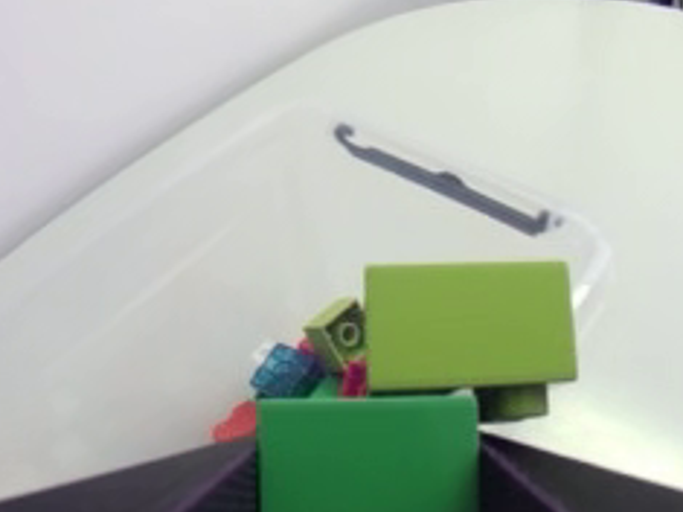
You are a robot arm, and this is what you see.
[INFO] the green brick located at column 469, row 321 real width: 17 mm.
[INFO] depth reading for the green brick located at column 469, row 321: 94 mm.
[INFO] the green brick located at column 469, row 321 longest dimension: 30 mm.
